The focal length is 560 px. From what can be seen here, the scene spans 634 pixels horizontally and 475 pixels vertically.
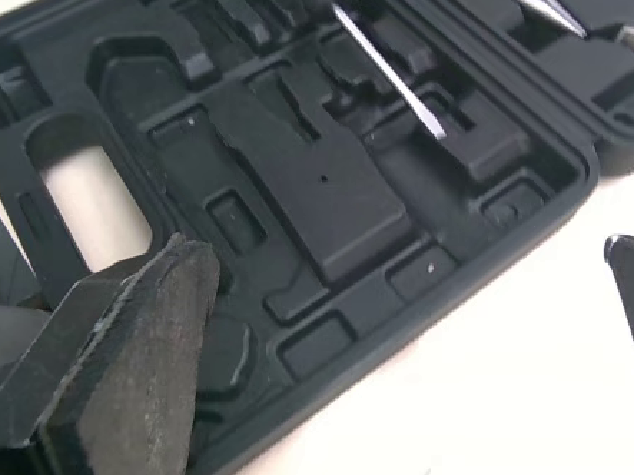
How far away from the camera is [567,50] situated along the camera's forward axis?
0.738 ft

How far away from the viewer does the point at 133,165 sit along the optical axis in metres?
0.220

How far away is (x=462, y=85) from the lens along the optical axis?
0.231m

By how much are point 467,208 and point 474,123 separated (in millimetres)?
35

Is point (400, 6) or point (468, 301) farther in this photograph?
point (400, 6)

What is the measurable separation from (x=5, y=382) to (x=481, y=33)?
0.221 m

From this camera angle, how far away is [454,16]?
0.780 feet

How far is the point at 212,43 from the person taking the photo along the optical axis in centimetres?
26.5

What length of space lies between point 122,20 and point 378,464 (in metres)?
0.227

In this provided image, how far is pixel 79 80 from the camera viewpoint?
0.252m

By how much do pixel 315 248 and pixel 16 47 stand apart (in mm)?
177

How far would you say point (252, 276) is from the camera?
0.206 m

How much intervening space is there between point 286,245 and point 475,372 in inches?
3.19

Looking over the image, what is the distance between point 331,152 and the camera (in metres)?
0.220

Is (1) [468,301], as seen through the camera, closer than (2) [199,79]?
Yes

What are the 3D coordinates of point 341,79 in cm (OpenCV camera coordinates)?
(1.0, -6.7, 23.7)

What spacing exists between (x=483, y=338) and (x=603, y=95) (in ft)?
0.362

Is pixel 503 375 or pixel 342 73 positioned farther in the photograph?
pixel 342 73

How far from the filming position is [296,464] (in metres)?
0.186

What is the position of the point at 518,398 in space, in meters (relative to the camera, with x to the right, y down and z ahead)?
(0.067, 0.054, 0.184)

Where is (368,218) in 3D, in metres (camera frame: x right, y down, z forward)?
(0.019, -0.007, 0.205)
